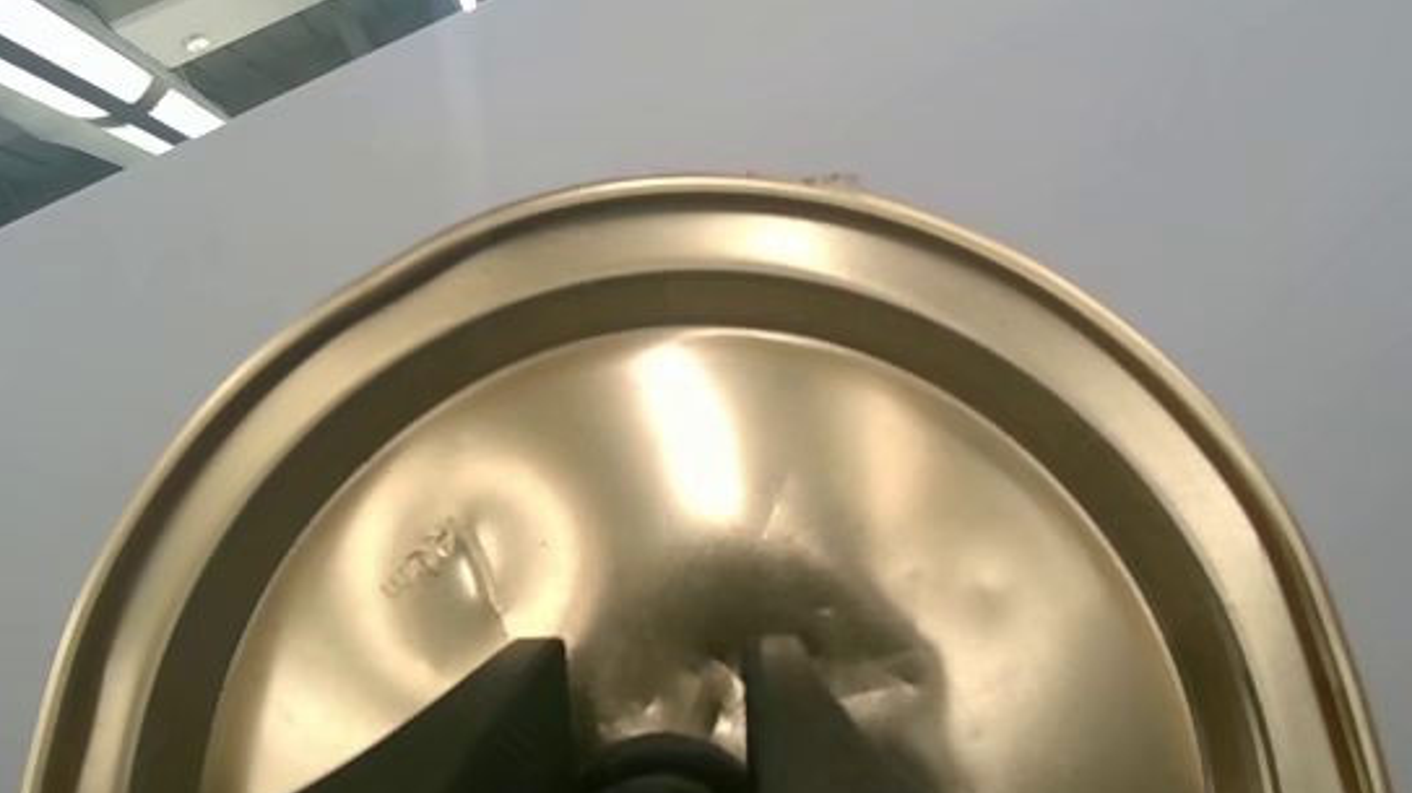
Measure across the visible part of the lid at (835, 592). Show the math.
Actual span ≈ 15.7 cm
Edge pixels: (133, 505), (1345, 656)
Span in pixels = √((1345 − 133)² + (656 − 505)²) = 1221 px
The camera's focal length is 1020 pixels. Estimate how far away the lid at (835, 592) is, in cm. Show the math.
Depth = focal length × actual span / span in pixels = 1020 × 15.7 / 1221 = 13.1 cm
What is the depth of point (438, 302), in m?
0.136
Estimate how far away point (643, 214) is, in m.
0.136
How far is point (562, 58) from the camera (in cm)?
27.2
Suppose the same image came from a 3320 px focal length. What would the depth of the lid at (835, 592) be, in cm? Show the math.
Depth = focal length × actual span / span in pixels = 3320 × 15.7 / 1221 = 42.7 cm
